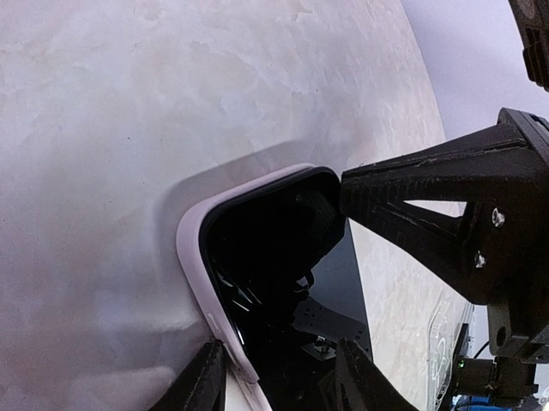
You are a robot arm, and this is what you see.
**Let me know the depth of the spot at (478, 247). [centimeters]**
Approximately 9.2 cm.

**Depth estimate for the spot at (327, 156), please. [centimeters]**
Approximately 15.7 cm.

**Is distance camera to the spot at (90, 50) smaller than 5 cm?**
No.

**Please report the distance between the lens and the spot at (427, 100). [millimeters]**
Approximately 350 mm.

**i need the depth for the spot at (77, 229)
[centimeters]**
Approximately 7.0 cm.

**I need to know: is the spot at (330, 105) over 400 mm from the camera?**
No.

